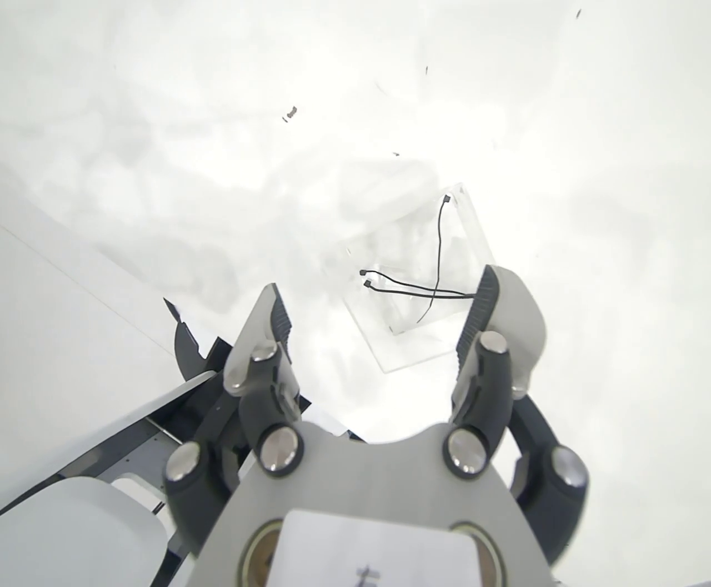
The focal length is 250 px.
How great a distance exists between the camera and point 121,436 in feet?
1.182

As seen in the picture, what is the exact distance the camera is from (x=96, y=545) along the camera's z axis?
0.233 metres

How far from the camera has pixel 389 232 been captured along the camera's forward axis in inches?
7.02

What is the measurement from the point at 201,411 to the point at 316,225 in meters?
0.586

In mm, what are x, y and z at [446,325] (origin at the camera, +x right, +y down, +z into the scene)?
(54, 40, 193)

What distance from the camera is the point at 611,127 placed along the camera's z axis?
0.137 m

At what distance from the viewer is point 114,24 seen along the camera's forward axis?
0.169 m

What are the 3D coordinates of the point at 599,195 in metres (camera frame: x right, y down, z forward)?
(0.132, -0.047, 0.147)

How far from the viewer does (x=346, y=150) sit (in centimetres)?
16.7

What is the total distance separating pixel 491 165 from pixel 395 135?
0.063 metres

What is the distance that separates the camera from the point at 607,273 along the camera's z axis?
0.525 feet

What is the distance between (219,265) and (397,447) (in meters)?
0.217

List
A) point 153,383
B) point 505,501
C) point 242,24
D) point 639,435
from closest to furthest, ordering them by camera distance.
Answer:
1. point 505,501
2. point 242,24
3. point 639,435
4. point 153,383

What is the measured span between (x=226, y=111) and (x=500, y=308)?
21.3 centimetres

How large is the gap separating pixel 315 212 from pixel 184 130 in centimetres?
11.4

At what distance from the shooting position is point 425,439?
0.061m

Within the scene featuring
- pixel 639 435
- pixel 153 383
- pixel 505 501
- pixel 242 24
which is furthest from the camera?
pixel 153 383

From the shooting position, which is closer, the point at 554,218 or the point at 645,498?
the point at 554,218

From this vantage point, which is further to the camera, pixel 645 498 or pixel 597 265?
pixel 645 498

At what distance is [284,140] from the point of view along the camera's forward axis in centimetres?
17.2

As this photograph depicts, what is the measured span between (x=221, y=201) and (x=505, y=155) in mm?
207

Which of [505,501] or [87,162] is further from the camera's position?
[87,162]

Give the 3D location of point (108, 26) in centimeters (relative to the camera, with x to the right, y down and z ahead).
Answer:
(-18.8, -17.3, 17.0)
